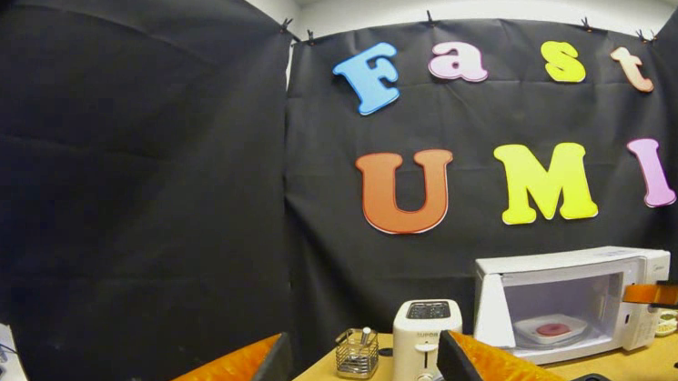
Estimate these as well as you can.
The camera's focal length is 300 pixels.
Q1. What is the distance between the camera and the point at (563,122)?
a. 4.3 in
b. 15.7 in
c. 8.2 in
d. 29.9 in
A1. d

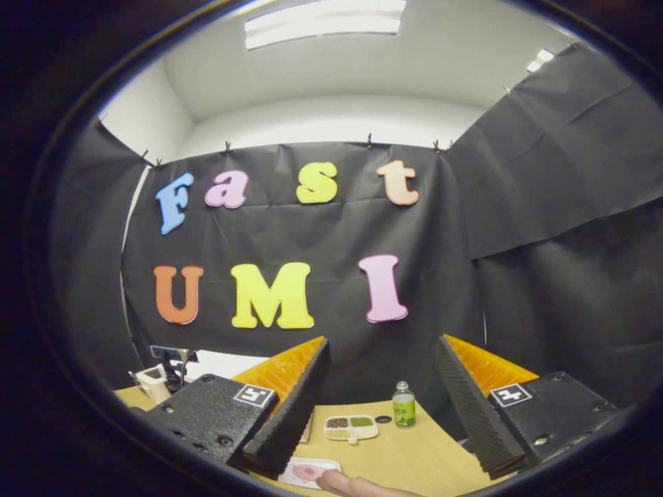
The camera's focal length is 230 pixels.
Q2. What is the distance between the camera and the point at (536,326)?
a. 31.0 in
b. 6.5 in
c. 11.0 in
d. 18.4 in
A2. d

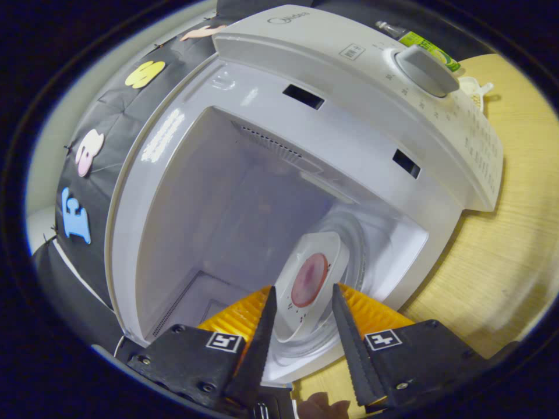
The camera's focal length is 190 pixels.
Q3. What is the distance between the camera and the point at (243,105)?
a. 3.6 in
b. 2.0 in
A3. a

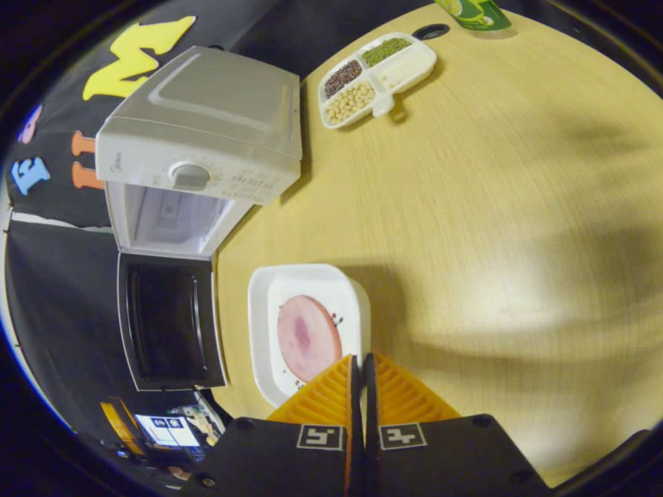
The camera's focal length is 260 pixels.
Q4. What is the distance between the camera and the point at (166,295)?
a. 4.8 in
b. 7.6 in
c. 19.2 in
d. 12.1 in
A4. c

